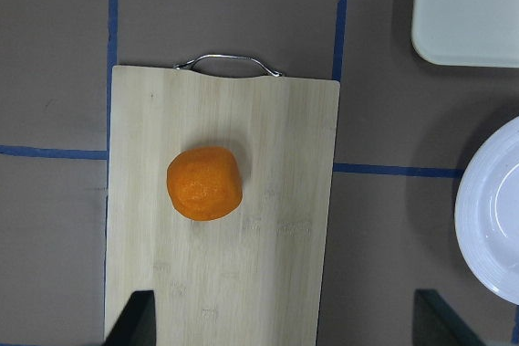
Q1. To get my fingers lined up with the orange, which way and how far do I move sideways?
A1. 0.053 m to the left or so.

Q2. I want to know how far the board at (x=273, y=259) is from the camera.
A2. It's roughly 0.472 m from the lens.

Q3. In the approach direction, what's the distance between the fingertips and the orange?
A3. Something like 0.239 m.

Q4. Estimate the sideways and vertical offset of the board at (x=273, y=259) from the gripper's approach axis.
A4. Go 0.016 m to the right and 0.098 m down.

